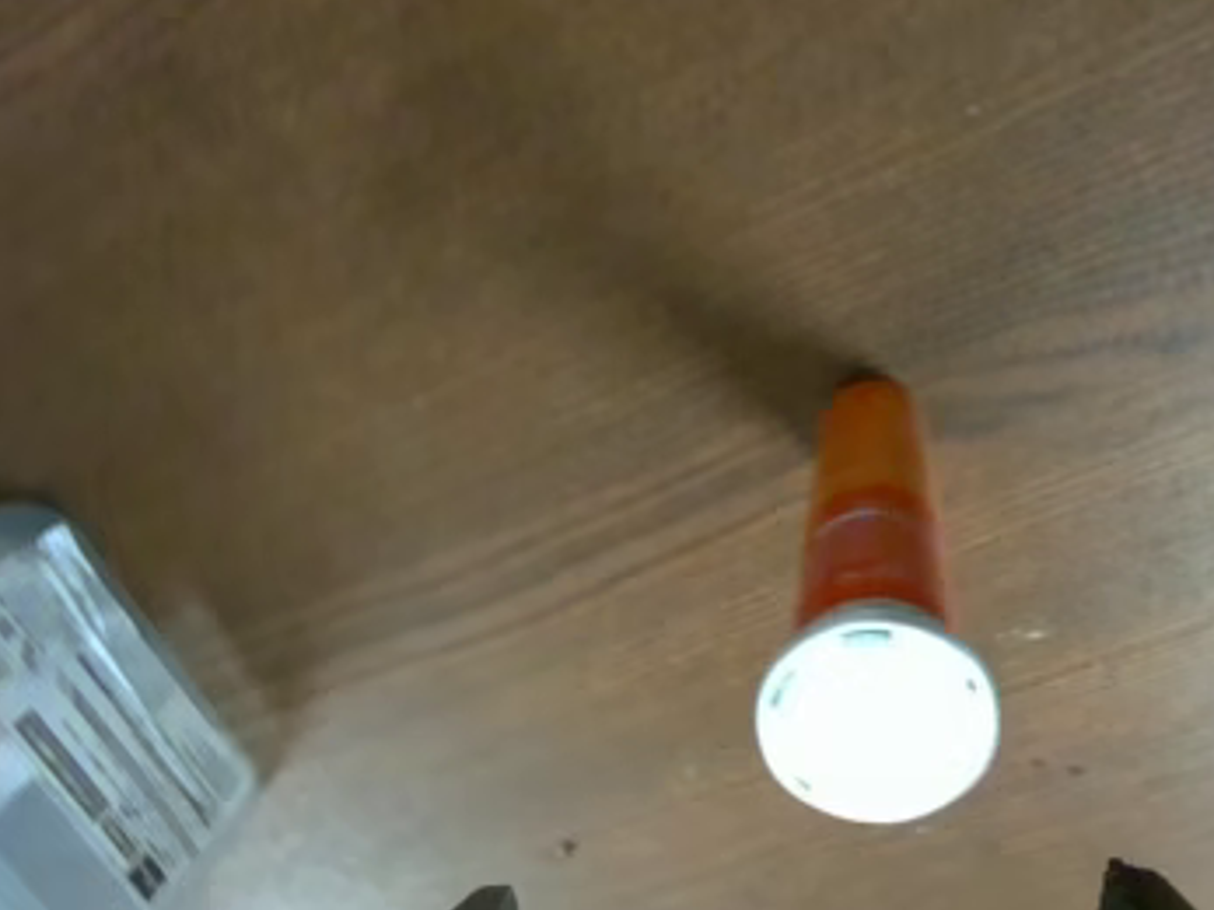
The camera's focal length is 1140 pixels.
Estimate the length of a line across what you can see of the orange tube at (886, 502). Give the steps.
Real size: about 2.2 cm
Edges: (813, 502), (928, 502)
Size in the image = 928 - 813 = 115 px
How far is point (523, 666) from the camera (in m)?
0.325
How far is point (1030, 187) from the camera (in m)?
0.263
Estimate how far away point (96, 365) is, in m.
0.298
